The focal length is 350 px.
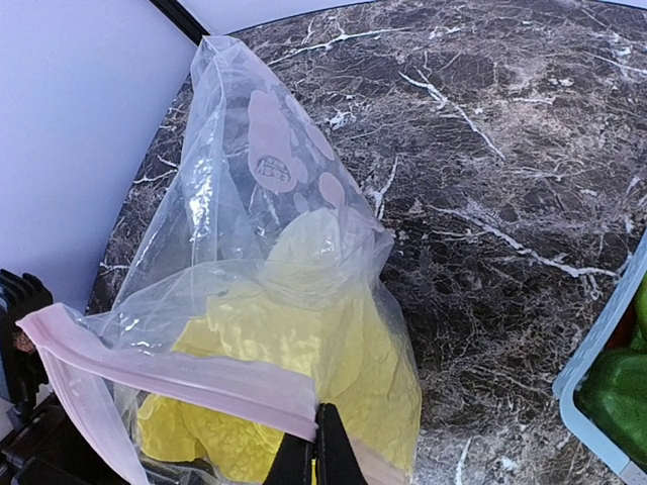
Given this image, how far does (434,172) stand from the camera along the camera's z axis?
310mm

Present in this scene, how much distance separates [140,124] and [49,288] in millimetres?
361

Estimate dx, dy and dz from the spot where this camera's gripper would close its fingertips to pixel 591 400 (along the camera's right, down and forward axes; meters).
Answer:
(0.167, 0.043, 0.054)

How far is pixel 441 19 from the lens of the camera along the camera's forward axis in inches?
14.54

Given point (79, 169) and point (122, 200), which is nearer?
point (79, 169)

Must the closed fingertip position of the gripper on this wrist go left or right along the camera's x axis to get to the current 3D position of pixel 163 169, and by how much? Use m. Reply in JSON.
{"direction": "left", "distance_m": 0.252}

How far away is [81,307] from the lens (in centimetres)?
54.9

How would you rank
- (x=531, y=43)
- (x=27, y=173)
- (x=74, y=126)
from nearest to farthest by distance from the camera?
1. (x=531, y=43)
2. (x=27, y=173)
3. (x=74, y=126)

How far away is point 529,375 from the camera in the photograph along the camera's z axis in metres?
0.217

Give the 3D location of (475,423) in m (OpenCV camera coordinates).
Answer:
(0.125, 0.140, 0.223)

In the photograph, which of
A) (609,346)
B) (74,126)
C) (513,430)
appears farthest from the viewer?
(74,126)

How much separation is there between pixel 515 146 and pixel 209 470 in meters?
0.340

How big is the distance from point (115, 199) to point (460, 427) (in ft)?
2.157

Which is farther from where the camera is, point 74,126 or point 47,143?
point 74,126

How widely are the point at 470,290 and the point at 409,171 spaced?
12.9cm

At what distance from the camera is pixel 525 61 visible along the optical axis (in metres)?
0.297

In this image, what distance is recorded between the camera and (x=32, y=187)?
44.7 centimetres

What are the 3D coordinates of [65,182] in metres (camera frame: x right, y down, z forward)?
(-0.441, -0.108, 0.497)

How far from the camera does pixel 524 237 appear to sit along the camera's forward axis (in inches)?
9.94

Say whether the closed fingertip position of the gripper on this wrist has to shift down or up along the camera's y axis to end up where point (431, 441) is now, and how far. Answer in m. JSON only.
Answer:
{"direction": "down", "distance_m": 0.105}

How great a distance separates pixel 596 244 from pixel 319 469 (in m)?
0.282

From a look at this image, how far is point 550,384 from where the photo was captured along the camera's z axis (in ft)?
0.676

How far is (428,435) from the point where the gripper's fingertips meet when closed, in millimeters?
197

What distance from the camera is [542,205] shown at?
0.827 feet

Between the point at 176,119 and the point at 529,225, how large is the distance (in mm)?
577

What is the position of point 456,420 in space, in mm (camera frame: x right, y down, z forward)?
(111, 139, 231)

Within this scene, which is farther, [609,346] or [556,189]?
[556,189]
